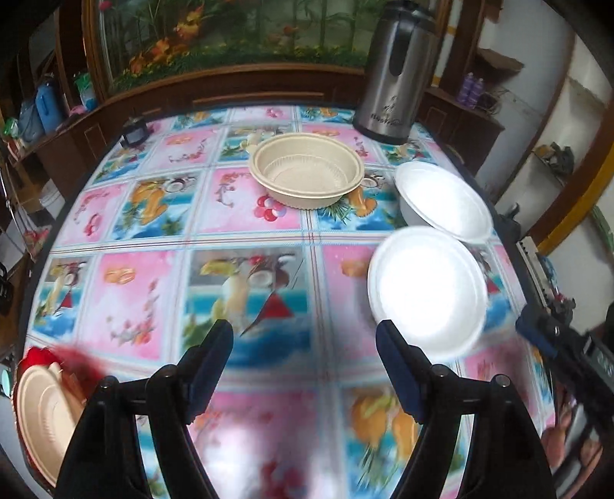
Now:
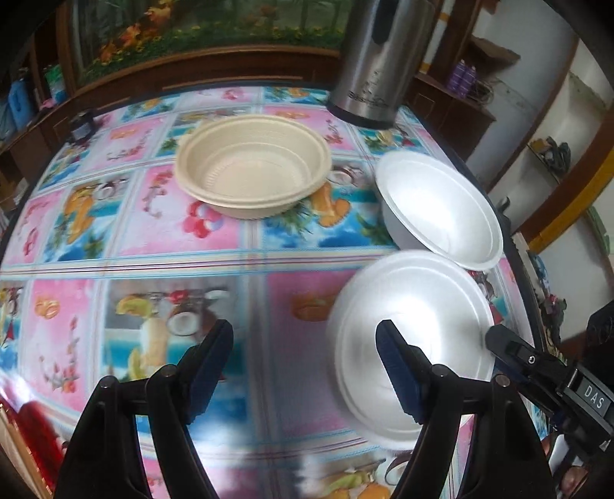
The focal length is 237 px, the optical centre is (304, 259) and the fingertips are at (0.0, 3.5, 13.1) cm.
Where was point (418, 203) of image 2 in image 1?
[428, 201]
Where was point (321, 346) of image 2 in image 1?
[363, 295]
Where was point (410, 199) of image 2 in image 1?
[422, 198]
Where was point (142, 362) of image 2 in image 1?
[224, 309]
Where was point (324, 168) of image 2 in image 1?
[359, 175]
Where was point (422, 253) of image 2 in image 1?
[428, 228]
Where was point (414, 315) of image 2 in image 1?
[426, 273]
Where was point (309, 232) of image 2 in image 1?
[348, 219]
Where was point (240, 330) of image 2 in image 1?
[305, 282]
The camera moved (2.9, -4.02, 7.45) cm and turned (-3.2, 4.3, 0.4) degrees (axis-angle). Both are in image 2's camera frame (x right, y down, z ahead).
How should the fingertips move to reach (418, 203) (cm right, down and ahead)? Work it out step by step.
Same point in image 1: (428, 201)
Lens distortion: too large to triangulate
Depth ≈ 24.0 cm
Right of the camera ≈ 13.0 cm
Down from the camera ≈ -6.3 cm
Offset = (right, down, depth) - fingertips = (13.0, -6.3, 24.0) - (0.0, 3.5, 13.1) = (13.0, -9.8, 10.9) cm
Is that point where the fingertips would close? no
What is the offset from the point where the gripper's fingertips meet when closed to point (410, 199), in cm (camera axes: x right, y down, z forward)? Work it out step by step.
Same point in image 1: (422, 198)
Lens distortion: too large to triangulate
Depth ≈ 23.8 cm
Right of the camera ≈ 11.8 cm
Down from the camera ≈ -6.7 cm
Offset = (right, down, depth) - fingertips = (11.8, -6.7, 23.8) - (0.0, 3.5, 13.1) = (11.8, -10.2, 10.7) cm
Is that point where the fingertips would close? no
